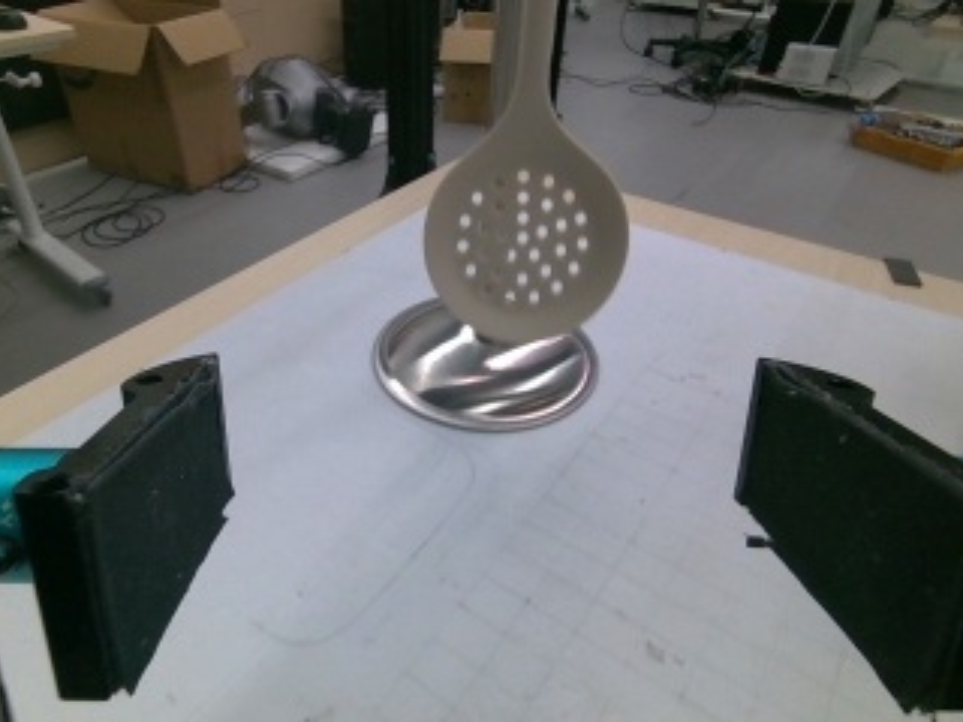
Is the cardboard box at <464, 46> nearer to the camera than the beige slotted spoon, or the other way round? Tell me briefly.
Should be the beige slotted spoon.
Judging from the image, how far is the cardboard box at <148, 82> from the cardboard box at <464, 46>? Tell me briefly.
~1.166 m
